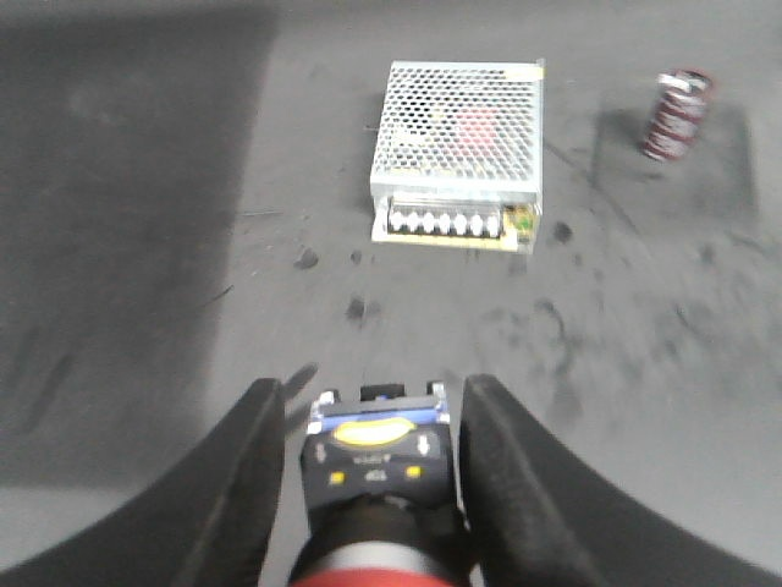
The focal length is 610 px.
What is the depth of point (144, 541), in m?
0.067
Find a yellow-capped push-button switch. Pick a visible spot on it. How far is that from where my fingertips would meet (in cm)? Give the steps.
Where the fingertips would meet: at (375, 419), depth ≈ 12.0 cm
Yellow-capped push-button switch: at (373, 433), depth ≈ 10.1 cm
Ahead = object depth - fingertip depth = 10.1 - 12.0 = -1.9 cm
Right of the fingertips ≈ 0.0 cm
Down from the fingertips ≈ -0.3 cm
Distance = sqrt(ahead^2 + right^2 + down^2) = sqrt((-1.9)^2 + 0.0^2 + (-0.3)^2) = 1.9 cm
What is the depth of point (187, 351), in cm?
34.7
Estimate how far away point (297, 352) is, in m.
0.339
